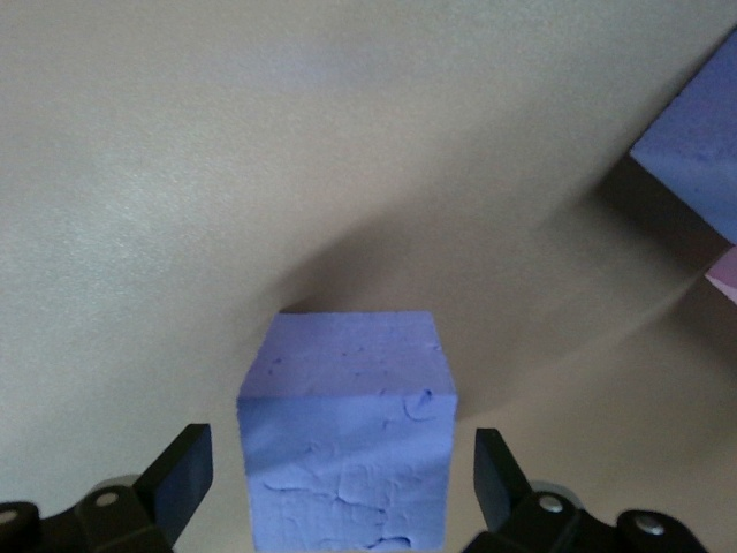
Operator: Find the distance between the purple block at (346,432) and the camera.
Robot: Approx. 0.125 meters
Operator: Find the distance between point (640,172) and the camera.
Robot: Approx. 0.164 meters
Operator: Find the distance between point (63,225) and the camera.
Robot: Approx. 0.164 meters
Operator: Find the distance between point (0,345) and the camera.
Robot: Approx. 0.179 meters
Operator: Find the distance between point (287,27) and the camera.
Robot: Approx. 0.144 meters
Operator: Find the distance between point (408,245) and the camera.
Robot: Approx. 0.170 meters
